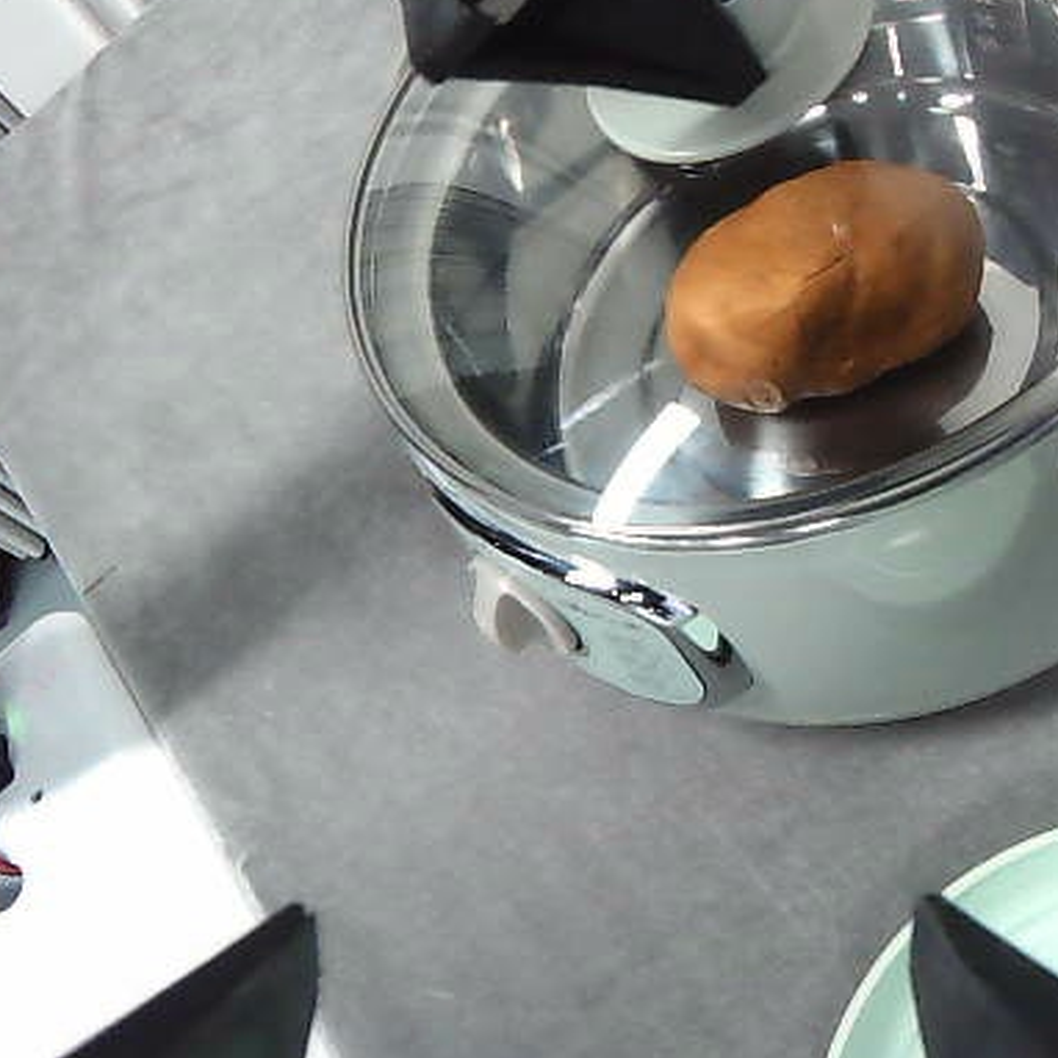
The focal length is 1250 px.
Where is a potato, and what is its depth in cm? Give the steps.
Pixel: (823, 283)
Opposite edges: (674, 354), (976, 211)
Apparent size = sqrt((976 - 674)^2 + (354 - 211)^2) = 334 px
Real size: about 9.4 cm
Depth = focal length * real size / apparent size = 1250 * 9.4 / 334 = 35.2 cm
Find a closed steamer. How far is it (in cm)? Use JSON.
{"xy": [865, 535], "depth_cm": 27.9}
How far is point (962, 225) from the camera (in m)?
0.35
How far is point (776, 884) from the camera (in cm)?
38.6
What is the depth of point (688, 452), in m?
0.42
